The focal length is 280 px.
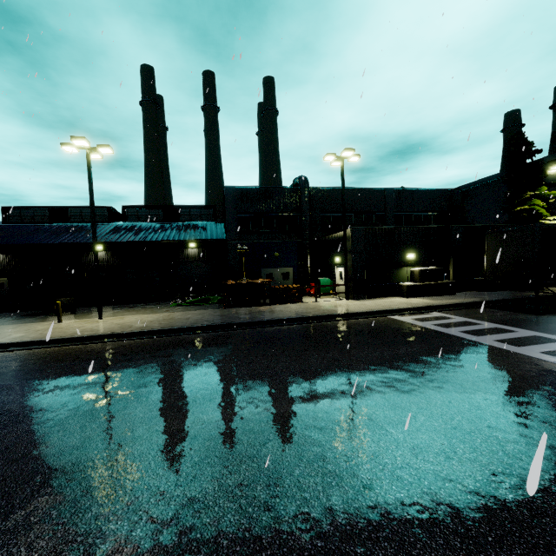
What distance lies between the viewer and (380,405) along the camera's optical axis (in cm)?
551

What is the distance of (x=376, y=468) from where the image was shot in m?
3.82

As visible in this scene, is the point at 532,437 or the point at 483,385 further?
the point at 483,385

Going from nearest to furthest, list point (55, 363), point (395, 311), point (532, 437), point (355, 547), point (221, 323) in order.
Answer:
point (355, 547), point (532, 437), point (55, 363), point (221, 323), point (395, 311)

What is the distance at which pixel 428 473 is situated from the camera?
12.1 feet

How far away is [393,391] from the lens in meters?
6.07

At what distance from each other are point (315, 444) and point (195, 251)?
29.6 metres

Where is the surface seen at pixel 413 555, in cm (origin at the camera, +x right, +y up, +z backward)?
(131, -267, -267)

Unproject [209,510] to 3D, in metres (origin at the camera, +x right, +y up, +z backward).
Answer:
(-0.81, -2.75, -3.29)

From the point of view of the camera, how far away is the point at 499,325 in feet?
37.4

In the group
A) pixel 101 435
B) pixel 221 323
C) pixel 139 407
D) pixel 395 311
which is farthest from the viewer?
pixel 395 311

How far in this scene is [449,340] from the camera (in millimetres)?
9680

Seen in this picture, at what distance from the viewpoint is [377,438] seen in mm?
4480

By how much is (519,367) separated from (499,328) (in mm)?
4564

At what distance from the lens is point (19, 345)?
11.4 meters

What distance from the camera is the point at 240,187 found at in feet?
83.0

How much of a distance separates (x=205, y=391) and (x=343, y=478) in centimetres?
383

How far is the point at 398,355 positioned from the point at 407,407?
3.18 m

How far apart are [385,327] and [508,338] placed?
13.5 ft

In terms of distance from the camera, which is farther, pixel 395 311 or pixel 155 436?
pixel 395 311

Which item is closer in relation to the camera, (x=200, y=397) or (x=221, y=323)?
(x=200, y=397)

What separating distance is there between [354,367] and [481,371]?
3.06 meters

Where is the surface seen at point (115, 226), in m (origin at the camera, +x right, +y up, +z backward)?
(-16.97, 5.41, -29.11)
